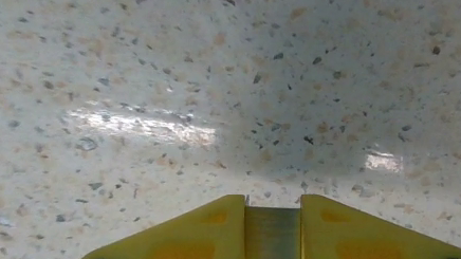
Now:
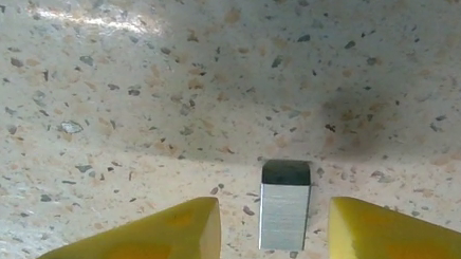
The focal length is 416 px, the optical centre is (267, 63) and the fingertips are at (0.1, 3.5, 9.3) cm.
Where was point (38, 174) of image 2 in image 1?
[56, 193]
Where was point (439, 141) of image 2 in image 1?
[409, 151]
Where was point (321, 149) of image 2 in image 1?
[303, 162]
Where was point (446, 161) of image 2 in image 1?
[420, 173]
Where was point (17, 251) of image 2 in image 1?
out of view
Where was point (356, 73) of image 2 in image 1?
[325, 86]
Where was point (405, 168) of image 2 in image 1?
[382, 181]
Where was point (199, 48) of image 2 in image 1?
[193, 67]
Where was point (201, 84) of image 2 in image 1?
[196, 100]
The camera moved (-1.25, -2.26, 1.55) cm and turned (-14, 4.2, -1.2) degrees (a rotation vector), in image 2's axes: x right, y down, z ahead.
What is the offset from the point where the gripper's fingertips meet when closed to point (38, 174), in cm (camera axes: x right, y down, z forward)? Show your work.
Same point in image 1: (56, 193)
Lens distortion: small
With the camera's turn undone = (56, 193) rotated by (14, -4.2, 1.2) degrees = (25, 86)
Shift in y = 86 - 174 = -88 px
Pixels from centre = 86 - 63 = 23 px
Depth = (focal length * move down - pixels from centre * move ahead) / shift = (416 * (-2.26) - 23 * 1.55) / (-88) = (-940.16 - 35.65) / (-88) = -975.81 / (-88) = 11.1 cm
Right of the camera = (x - centre x) * depth / focal length = (38 - 267) * 11.1 / 416 = -6.1 cm
Down from the camera = (y - centre y) * depth / focal length = (174 - 63) * 11.1 / 416 = 3.0 cm
From the fingertips = (right, down, depth) - fingertips = (-6.1, 3.0, 11.1) - (0.1, 3.5, 9.3) = (-6.2, -0.5, 1.8) cm
Between the fingers? no
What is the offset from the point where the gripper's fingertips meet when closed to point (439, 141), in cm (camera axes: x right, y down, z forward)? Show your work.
Same point in image 1: (409, 151)
Lens distortion: small
With the camera's turn undone = (409, 151) rotated by (14, -4.2, 1.2) degrees = (372, 50)
Shift in y = 50 - 141 = -91 px
Pixels from centre = 50 - 63 = -13 px
Depth = (focal length * move down - pixels from centre * move ahead) / shift = (416 * (-2.26) - (-13) * 1.55) / (-91) = (-940.16 - (-20.15)) / (-91) = -920.01 / (-91) = 10.1 cm
Right of the camera = (x - centre x) * depth / focal length = (439 - 267) * 10.1 / 416 = 4.2 cm
Down from the camera = (y - centre y) * depth / focal length = (141 - 63) * 10.1 / 416 = 1.9 cm
From the fingertips = (right, down, depth) - fingertips = (4.2, 1.9, 10.1) - (0.1, 3.5, 9.3) = (4.1, -1.6, 0.8) cm
Between the fingers? maybe
